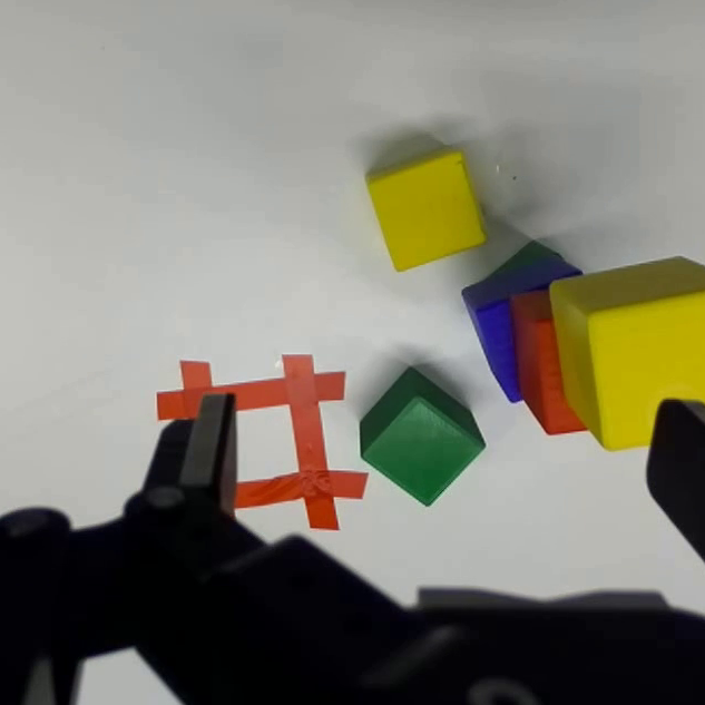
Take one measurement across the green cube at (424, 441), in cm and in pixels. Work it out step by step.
True size ≈ 6.2 cm
Edge pixels: (377, 401), (460, 472)
Apparent size = √((460 - 377)² + (472 - 401)²) = 109 px
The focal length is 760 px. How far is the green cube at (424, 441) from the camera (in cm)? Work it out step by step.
Distance = focal length · true size / apparent size = 760 · 6.2 / 109 = 43.2 cm
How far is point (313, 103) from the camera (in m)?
0.423
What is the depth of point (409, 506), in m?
0.480
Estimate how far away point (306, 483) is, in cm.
48.1
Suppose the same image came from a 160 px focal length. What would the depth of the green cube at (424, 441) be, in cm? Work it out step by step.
Distance = focal length · true size / apparent size = 160 · 6.2 / 109 = 9.1 cm
